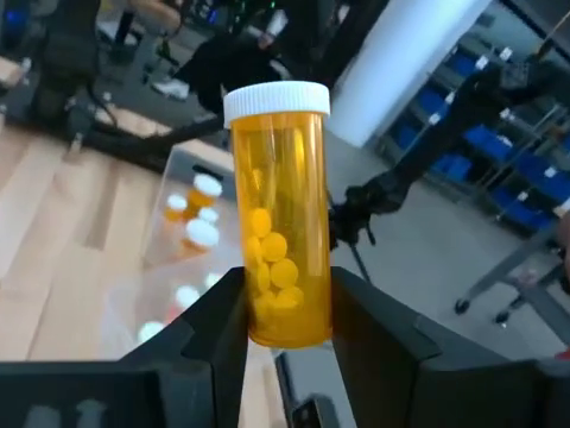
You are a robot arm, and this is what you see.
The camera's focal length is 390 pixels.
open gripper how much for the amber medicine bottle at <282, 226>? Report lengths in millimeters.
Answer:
23 millimeters
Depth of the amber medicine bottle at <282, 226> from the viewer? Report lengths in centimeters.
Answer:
9.9 centimeters
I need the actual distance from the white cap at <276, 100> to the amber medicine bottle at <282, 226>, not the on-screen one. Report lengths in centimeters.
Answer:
3.1 centimeters
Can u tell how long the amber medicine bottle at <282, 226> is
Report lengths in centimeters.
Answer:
6.9 centimeters
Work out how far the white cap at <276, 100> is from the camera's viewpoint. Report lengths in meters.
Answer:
0.095 meters
